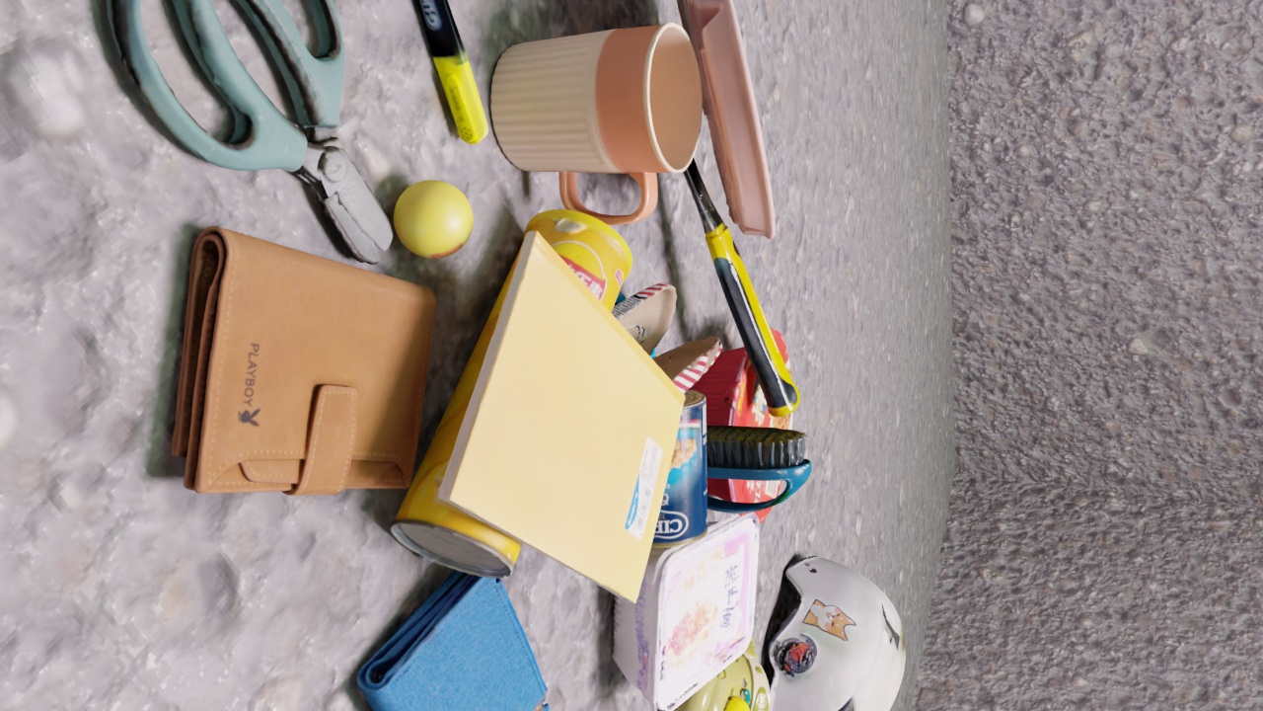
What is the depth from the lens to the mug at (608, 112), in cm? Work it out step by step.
Opposite edges: (491, 124), (702, 124)
Actual size across the view ≈ 12.8 cm
Size in pixels = 702 - 491 = 211 px
Focal length ≈ 910 px
Depth = focal length × actual size / size in pixels = 910 × 12.8 / 211 = 55.2 cm
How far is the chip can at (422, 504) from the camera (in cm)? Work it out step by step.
Opposite edges: (593, 217), (445, 565)
Actual size across the view ≈ 22.0 cm
Size in pixels = √((593 - 445)² + (565 - 217)²) = 378 px
Depth = focal length × actual size / size in pixels = 910 × 22.0 / 378 = 53.0 cm
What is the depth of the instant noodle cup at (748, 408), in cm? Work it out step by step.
Opposite edges: (740, 347), (751, 503)
Actual size across the view ≈ 15.4 cm
Size in pixels = √((751 - 740)² + (503 - 347)²) = 156 px
Depth = focal length × actual size / size in pixels = 910 × 15.4 / 156 = 89.8 cm
